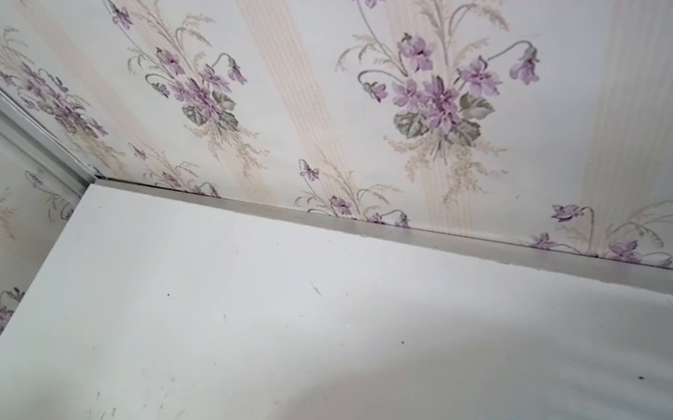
Between the surface at x=481, y=248 and the surface at x=242, y=209, the object deeper in the scene is the surface at x=242, y=209.
Of the pair the surface at x=251, y=1 and the surface at x=69, y=189, the one farther out is the surface at x=69, y=189.
Seen from the camera, of the surface at x=112, y=404 and the surface at x=661, y=295 the further one is the surface at x=112, y=404.
Seen from the camera, the surface at x=654, y=164 lies at a depth of 0.300 m.
The distance separating the surface at x=112, y=404 and the surface at x=661, y=295 is roughly 0.463 m.
